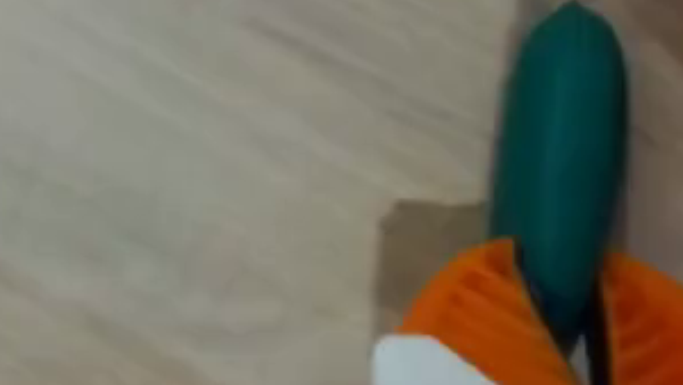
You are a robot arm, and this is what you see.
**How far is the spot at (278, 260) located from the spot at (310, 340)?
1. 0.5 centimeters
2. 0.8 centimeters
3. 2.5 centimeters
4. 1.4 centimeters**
3.

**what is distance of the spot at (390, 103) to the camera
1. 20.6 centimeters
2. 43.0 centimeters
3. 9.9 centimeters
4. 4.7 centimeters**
1.

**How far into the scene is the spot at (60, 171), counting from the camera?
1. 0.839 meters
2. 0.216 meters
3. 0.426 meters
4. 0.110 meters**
2.

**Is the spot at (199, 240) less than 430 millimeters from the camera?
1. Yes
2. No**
1.

